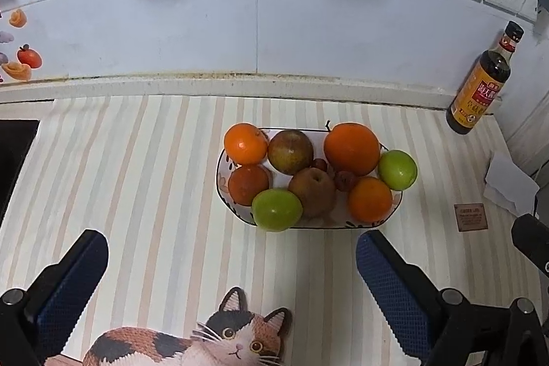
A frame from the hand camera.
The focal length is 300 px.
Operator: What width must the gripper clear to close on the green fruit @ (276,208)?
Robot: It's about 6.0 cm across.
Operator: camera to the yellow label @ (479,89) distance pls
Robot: Somewhere near 37.3 cm.
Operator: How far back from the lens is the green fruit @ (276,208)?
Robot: Estimated at 33.8 cm.
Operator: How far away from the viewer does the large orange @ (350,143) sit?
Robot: Close to 38.0 cm.
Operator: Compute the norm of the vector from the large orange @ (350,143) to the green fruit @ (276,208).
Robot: Best guess: 13.6 cm.
